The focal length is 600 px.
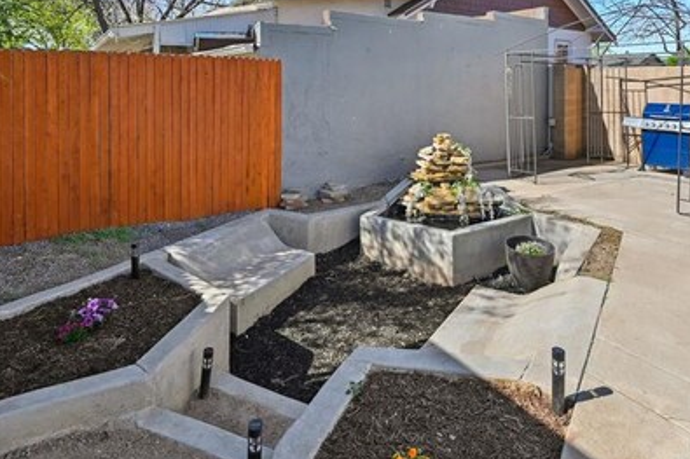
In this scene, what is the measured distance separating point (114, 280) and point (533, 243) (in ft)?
12.7

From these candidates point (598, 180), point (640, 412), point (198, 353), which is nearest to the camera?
point (640, 412)

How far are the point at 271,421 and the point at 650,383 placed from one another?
225 cm

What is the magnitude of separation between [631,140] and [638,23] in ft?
35.5

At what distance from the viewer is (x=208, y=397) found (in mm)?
3990

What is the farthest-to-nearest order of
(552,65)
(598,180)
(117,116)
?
(552,65)
(598,180)
(117,116)

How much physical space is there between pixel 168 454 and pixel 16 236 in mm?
3958

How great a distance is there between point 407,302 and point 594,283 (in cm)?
182

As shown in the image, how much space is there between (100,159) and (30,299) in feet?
8.24

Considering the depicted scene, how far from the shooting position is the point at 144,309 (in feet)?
14.4

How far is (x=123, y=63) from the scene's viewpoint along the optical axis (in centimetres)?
657

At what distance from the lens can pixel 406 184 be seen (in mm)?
9248

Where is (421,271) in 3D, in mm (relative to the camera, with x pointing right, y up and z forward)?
(860, -473, 6618)

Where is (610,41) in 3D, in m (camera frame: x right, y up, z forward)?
(7.61, 5.38, 17.14)

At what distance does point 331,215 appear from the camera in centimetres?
757

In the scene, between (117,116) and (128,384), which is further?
(117,116)

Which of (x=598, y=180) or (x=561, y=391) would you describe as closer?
(x=561, y=391)

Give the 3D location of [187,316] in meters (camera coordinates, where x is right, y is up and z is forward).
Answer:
(-1.11, -0.62, 4.24)

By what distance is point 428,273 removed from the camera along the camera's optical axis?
653 cm

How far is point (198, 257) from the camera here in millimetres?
5738

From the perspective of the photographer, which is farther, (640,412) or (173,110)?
(173,110)

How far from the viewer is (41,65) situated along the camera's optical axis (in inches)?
237

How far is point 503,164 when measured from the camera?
12.1m
